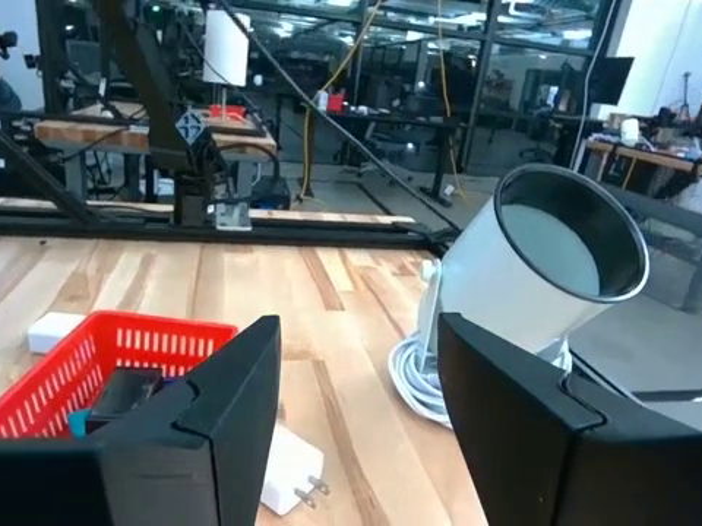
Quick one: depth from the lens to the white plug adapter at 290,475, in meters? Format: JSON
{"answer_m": 0.278}
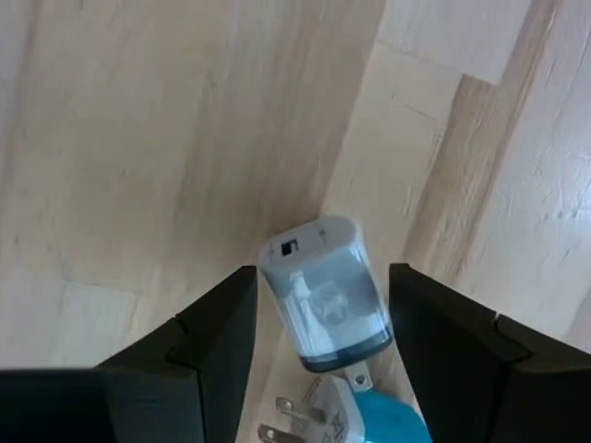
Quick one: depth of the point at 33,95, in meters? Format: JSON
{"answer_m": 0.108}
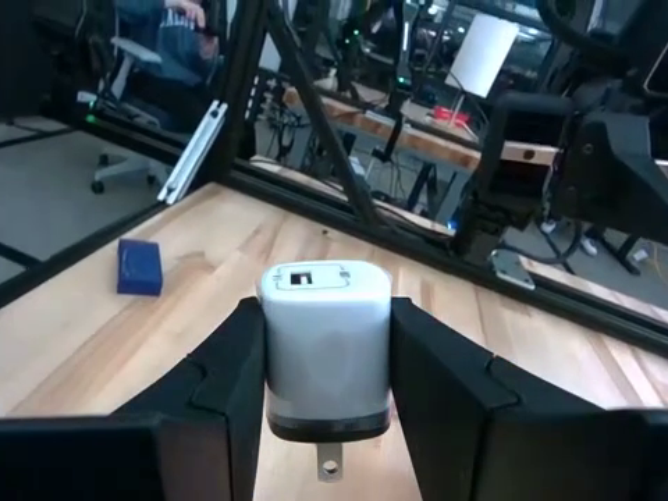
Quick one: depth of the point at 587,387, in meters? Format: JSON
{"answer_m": 0.477}
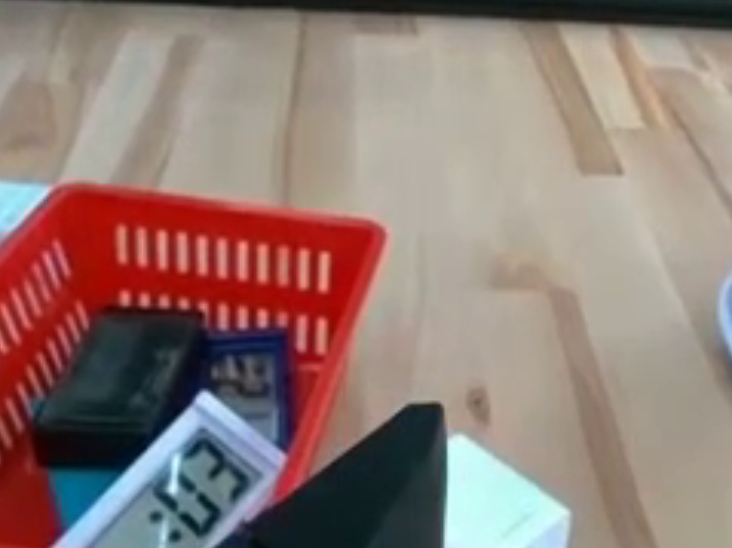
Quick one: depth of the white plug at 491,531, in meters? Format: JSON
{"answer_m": 0.274}
